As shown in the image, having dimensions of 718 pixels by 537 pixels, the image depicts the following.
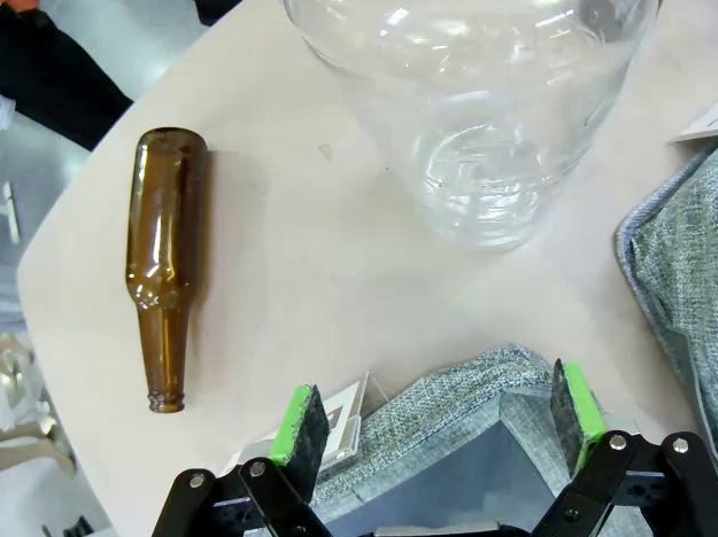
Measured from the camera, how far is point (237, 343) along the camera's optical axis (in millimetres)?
276

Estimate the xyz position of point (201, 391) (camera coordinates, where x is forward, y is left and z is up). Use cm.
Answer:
(28.0, 11.5, -9.0)

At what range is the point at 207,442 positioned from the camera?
27.4 centimetres

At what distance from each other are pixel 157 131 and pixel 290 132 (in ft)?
0.311

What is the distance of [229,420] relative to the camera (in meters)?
0.271

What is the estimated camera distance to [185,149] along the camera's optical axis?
26.1cm

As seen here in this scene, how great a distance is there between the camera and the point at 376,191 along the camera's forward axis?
0.260 meters

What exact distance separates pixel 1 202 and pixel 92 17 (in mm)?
1130

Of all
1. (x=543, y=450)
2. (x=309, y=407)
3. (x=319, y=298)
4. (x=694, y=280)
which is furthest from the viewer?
(x=319, y=298)

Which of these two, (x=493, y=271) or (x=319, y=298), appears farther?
(x=319, y=298)

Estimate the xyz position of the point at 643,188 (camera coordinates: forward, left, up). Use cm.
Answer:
(21.2, -17.6, 5.0)

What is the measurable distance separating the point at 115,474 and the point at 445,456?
29.2 centimetres

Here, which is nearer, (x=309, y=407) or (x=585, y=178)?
(x=309, y=407)

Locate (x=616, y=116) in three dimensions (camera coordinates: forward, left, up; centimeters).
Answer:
(22.0, -16.6, 9.9)

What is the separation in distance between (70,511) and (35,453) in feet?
1.087

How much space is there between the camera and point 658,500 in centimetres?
7.2

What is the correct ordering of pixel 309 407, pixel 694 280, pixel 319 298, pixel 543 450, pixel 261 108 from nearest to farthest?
pixel 309 407 < pixel 694 280 < pixel 543 450 < pixel 319 298 < pixel 261 108

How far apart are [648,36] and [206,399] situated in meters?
0.423

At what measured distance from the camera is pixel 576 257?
22.1cm

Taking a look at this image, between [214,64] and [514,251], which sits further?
[214,64]

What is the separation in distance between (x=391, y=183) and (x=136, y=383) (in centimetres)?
25.5

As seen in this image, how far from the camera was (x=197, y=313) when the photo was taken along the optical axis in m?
0.288

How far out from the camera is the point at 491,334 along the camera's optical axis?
0.756ft
